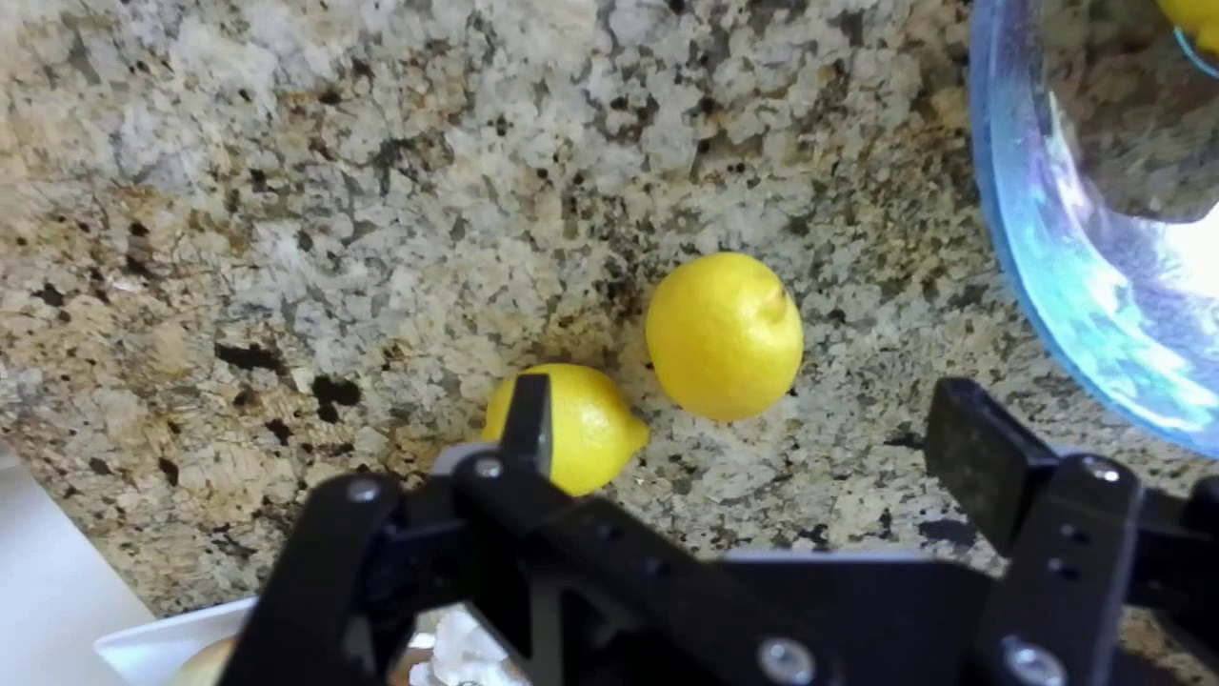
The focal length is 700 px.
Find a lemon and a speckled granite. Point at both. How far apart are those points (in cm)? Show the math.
Lemon: at (726, 332), depth ≈ 24.9 cm
Speckled granite: at (357, 201), depth ≈ 28.6 cm
Difference in the image plane ≈ 15.5 cm
Depth difference = 28.6 - 24.9 = 3.7 cm
Total distance = sqrt(difference in the image plane^2 + depth difference^2) = sqrt(15.5^2 + 3.7^2) = 15.9 cm
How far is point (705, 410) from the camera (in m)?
0.27
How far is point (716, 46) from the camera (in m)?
0.26
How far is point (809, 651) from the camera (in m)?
0.07
